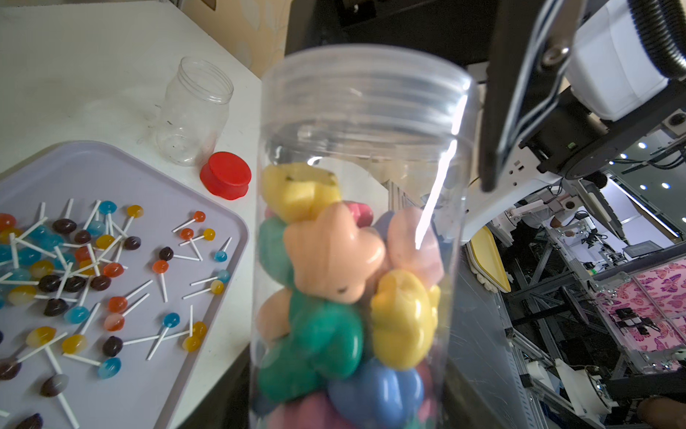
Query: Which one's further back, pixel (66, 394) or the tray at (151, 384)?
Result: tray at (151, 384)
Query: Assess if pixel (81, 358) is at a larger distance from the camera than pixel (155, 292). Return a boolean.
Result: False
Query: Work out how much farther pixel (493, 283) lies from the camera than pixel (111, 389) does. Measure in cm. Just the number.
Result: 64.3
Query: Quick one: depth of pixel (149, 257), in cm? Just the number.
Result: 28.1
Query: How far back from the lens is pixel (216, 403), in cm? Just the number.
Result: 6.5
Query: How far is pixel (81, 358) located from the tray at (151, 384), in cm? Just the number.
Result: 5.9
